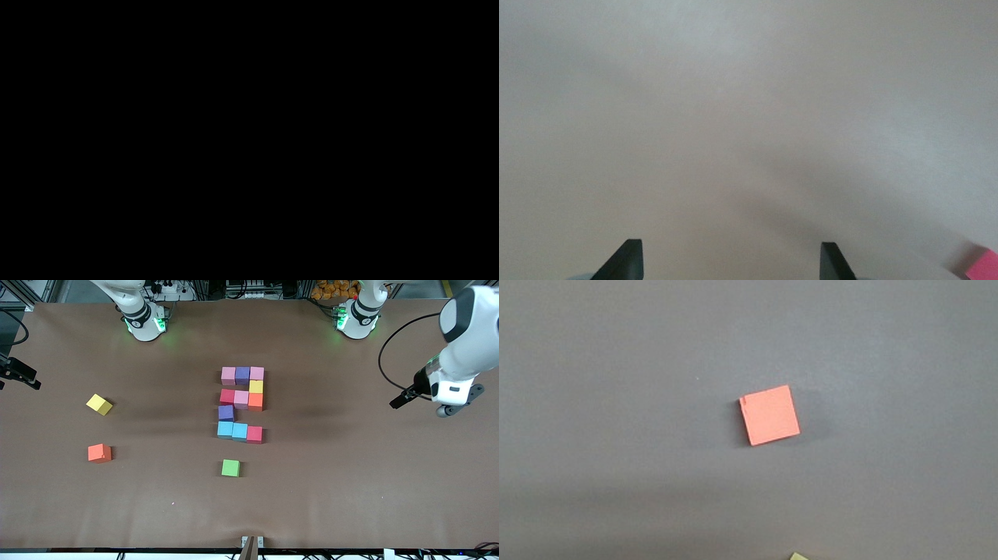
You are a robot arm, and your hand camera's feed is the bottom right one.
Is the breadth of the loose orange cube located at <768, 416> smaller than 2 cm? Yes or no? no
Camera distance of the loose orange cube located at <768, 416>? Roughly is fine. around 55 cm
